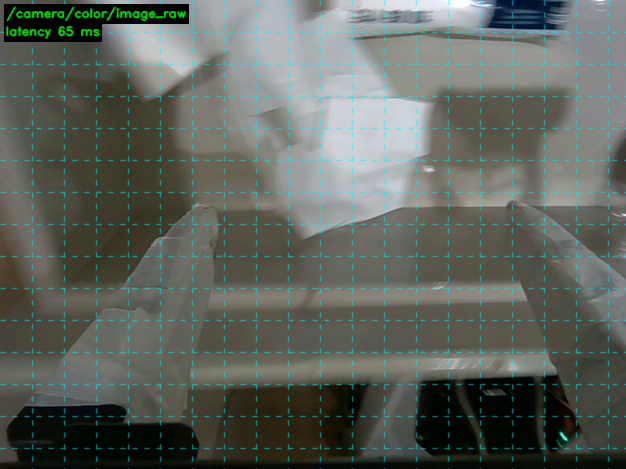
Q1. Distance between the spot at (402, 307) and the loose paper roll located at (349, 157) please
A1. about 16.2 centimeters

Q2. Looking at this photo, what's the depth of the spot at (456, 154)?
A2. about 40.8 centimeters

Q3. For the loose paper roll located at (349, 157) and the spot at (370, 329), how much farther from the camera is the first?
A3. about 11.8 centimeters

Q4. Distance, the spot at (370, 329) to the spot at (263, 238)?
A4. about 14.9 centimeters

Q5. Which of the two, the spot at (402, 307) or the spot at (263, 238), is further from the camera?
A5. the spot at (263, 238)

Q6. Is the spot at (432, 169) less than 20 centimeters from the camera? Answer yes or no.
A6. no

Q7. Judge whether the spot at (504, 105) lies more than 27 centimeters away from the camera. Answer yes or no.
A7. yes

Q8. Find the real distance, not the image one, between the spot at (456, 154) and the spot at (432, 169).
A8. about 2.6 centimeters

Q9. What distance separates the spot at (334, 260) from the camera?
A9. about 34.8 centimeters

